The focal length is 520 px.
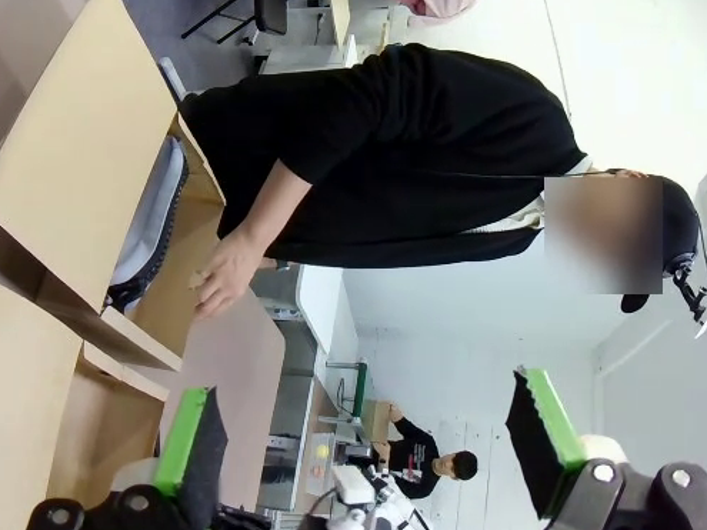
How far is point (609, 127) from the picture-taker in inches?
111.76

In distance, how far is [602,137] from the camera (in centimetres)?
284.5

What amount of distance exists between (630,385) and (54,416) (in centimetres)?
365.5

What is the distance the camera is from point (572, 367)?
3.853m

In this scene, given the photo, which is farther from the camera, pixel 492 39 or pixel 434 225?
pixel 492 39

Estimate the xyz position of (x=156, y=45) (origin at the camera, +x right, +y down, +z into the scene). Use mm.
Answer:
(-743, -833, 1743)

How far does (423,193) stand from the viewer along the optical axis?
2.621 feet

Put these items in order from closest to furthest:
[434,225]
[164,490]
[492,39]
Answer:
1. [164,490]
2. [434,225]
3. [492,39]

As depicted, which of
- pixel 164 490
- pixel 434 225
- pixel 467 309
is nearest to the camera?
pixel 164 490

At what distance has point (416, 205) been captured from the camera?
0.810 meters

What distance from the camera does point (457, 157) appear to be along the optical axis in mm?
776

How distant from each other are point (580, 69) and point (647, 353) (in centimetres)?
191.4

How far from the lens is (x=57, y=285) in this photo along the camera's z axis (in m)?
0.438

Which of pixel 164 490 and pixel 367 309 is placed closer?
pixel 164 490

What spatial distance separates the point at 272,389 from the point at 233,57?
5.997ft

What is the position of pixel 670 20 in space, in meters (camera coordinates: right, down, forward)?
(2.170, -1.649, 2.783)

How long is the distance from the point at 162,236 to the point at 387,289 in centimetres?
321.3

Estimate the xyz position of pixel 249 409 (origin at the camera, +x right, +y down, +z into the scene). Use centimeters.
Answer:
(-22.2, 30.9, 106.5)

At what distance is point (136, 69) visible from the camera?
0.429 m

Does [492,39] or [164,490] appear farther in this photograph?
[492,39]

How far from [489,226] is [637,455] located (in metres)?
2.859

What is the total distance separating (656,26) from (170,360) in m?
3.624

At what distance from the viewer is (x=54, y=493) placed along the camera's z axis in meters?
0.458
